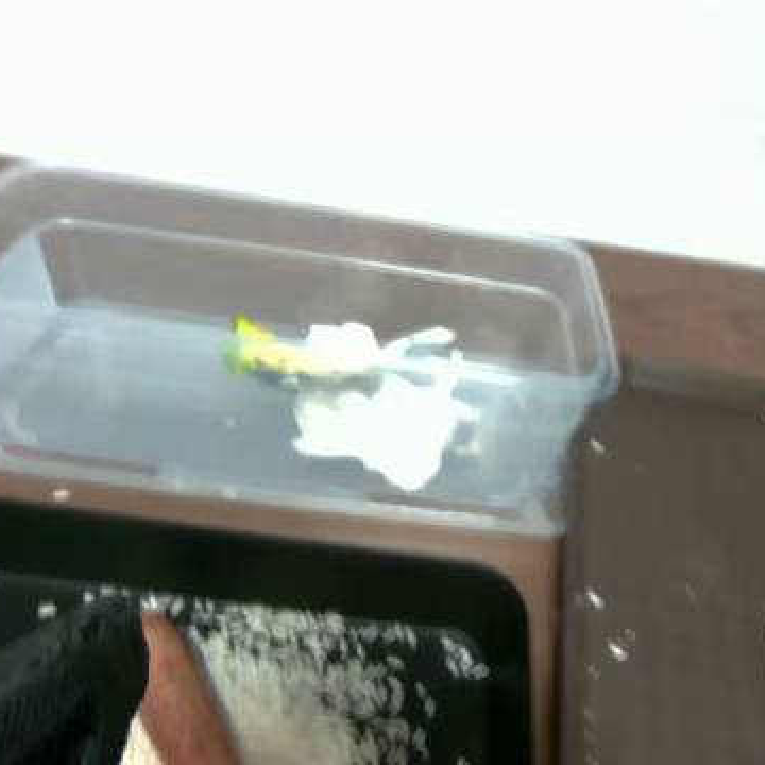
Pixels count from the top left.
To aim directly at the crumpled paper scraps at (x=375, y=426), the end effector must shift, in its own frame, down.
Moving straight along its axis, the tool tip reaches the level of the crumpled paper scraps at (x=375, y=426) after 220 mm.
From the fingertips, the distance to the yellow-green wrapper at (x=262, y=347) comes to 222 mm.
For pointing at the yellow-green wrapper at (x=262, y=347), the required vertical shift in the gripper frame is down.
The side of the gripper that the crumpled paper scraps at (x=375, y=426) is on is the left.
